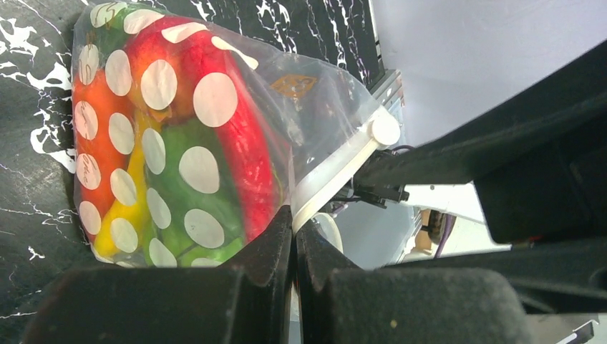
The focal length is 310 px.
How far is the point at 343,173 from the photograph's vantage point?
0.451ft

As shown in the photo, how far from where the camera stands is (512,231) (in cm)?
15.9

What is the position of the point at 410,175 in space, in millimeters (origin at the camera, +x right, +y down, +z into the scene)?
(58, 0, 160)

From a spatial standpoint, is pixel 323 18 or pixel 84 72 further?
pixel 323 18

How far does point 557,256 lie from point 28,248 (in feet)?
1.172

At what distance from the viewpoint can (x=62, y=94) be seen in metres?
0.255

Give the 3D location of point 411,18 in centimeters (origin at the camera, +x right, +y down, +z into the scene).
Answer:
(21.4, -29.6, 57.9)

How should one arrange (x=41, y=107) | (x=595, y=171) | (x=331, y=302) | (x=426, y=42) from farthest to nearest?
(x=426, y=42) → (x=41, y=107) → (x=595, y=171) → (x=331, y=302)

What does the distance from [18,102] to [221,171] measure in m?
0.188

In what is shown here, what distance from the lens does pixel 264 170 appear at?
0.169 m

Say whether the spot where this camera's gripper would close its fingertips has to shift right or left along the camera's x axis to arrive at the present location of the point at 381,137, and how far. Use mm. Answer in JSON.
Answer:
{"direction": "right", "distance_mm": 43}

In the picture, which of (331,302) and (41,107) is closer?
(331,302)

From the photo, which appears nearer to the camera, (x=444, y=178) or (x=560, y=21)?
(x=444, y=178)

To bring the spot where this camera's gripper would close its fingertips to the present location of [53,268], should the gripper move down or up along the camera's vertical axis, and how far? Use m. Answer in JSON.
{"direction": "down", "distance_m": 0.066}

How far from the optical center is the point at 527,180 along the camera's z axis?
0.151 m

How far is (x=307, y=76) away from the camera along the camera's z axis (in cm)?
17.1

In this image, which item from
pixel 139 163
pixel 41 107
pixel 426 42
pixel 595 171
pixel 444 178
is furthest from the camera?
pixel 426 42

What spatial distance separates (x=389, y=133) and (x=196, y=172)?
0.379 feet

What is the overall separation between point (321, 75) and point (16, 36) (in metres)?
0.235

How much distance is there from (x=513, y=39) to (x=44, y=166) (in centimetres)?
66.3

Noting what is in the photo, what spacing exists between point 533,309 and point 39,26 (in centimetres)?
36.6

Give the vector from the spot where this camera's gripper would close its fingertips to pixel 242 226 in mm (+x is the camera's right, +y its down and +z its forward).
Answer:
(-31, 12, 34)

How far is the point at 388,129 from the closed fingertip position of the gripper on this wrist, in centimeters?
6.3

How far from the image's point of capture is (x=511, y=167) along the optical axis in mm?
157

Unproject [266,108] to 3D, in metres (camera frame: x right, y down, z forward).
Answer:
(-0.017, -0.036, 0.167)

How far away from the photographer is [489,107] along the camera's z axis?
0.615 meters

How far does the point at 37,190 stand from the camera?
0.256 m
